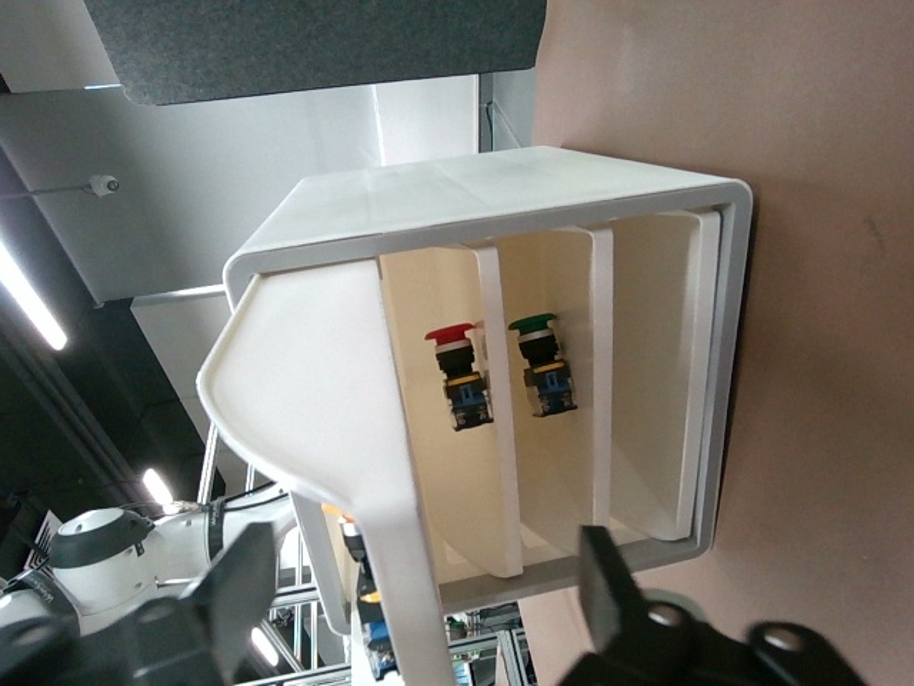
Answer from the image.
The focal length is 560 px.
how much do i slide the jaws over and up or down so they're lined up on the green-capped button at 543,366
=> 7.2 centimetres right; 2.6 centimetres up
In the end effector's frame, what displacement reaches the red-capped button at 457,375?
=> 0.7 centimetres right; 2.1 centimetres up; 25.1 centimetres forward
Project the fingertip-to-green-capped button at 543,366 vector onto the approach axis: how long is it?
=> 26.3 centimetres
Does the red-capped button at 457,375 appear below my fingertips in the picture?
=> no
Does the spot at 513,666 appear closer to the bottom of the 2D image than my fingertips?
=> yes
